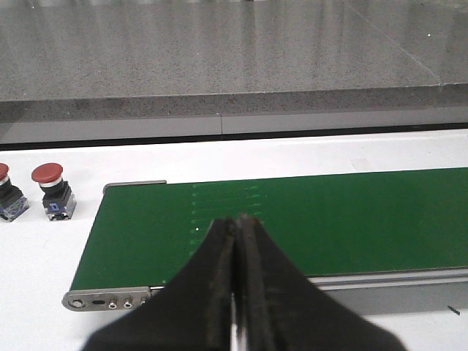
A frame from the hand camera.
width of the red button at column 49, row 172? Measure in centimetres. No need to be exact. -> 4 centimeters.
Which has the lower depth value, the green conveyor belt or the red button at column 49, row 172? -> The green conveyor belt.
